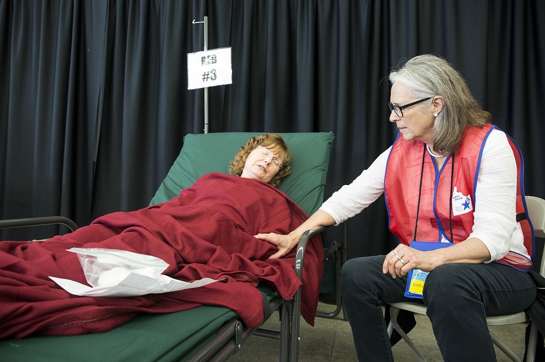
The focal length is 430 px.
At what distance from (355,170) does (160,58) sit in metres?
1.56

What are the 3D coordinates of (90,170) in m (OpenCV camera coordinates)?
(-1.31, -0.07, 3.06)

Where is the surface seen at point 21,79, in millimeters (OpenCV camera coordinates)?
(-1856, -750, 3143)

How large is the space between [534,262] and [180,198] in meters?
2.09

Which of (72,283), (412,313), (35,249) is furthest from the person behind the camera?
(412,313)

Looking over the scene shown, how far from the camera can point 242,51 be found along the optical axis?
279 cm

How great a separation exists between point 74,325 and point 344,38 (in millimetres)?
2332

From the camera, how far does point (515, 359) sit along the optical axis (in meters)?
1.15

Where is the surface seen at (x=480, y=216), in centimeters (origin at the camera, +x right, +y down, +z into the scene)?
(59, 10, 120)

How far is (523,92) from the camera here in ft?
8.05

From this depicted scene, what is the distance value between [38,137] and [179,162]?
1458mm

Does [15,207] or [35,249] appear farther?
[15,207]

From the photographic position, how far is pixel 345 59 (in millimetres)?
2625

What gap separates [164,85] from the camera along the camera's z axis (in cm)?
289

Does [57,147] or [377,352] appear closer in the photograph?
[377,352]

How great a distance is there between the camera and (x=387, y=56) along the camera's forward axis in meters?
2.64

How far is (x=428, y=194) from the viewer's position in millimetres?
1362

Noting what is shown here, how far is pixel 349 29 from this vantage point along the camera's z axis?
266cm

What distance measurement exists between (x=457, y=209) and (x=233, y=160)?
1128 millimetres

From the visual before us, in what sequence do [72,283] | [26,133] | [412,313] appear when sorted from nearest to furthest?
[72,283]
[412,313]
[26,133]

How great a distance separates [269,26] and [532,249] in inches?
80.5

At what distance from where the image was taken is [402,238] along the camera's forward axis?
149 cm
